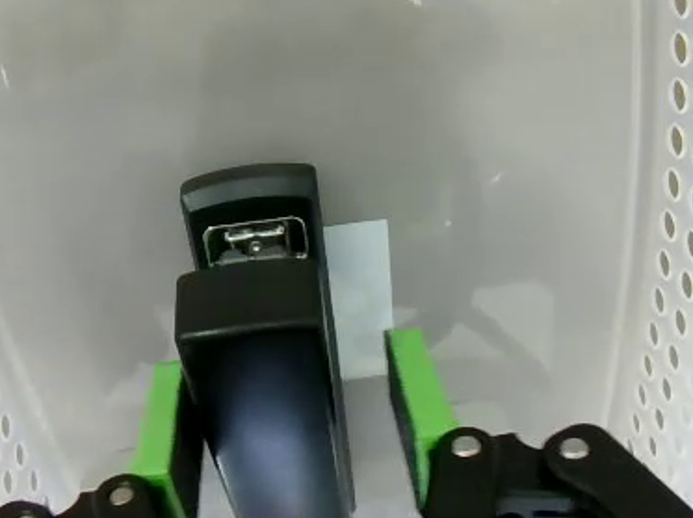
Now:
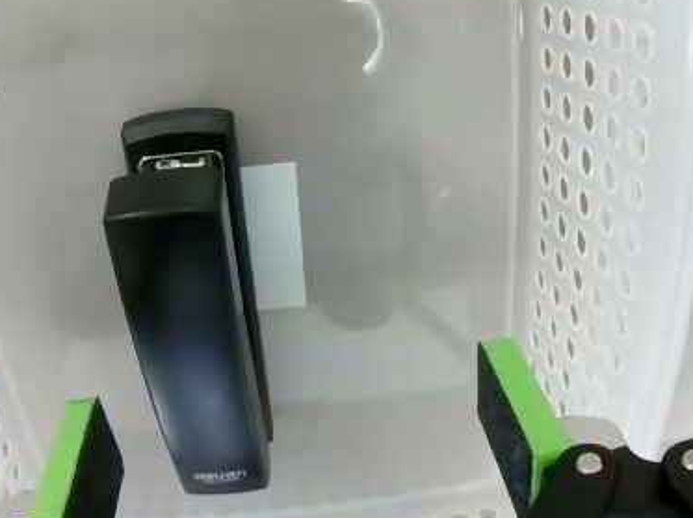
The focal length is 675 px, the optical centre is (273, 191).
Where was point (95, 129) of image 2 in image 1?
[147, 188]
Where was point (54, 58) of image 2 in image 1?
[92, 106]
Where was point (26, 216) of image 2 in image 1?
[69, 287]
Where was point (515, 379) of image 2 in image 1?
on the gripper
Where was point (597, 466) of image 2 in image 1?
on the gripper
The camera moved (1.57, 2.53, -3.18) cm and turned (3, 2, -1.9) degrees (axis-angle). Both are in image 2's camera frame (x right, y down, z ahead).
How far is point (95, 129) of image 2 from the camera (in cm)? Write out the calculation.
Same point in image 1: (147, 188)
Lens distortion: small
Corrected for the turn = (147, 188) rotated by (-3, -2, 1.9) degrees = (122, 219)
Parallax in y = 219 - 129 = 90 px
Pixels from centre = 219 - 191 = 28 px
Depth = (focal length * move down - pixels from centre * move ahead) / parallax = (675 * 2.53 - 28 * (-3.18)) / 90 = (1707.75 - (-89.04)) / 90 = 1796.79 / 90 = 20.0 cm
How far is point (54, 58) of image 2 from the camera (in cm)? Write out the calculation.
Same point in image 1: (92, 106)
Lens distortion: too large to triangulate
Estimated depth ≈ 18.8 cm
